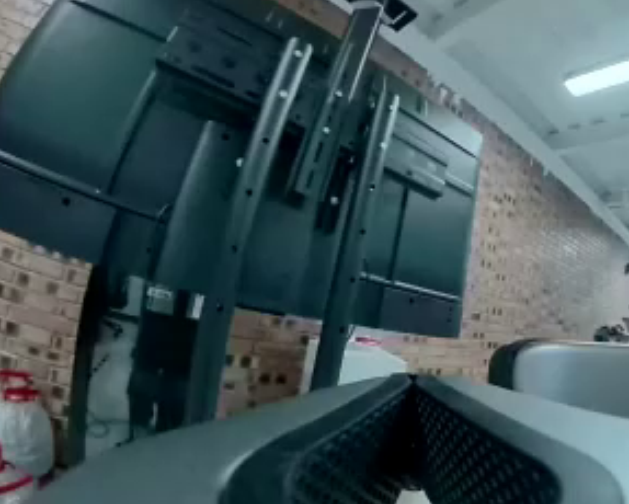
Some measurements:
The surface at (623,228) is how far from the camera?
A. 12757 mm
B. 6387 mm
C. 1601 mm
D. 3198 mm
D.
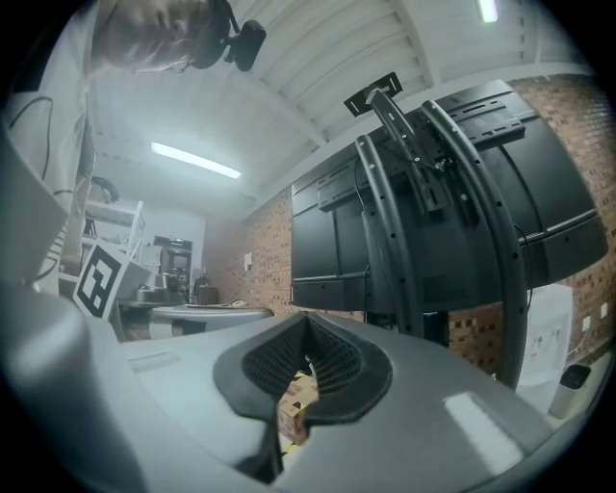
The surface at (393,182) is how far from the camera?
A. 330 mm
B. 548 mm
A.
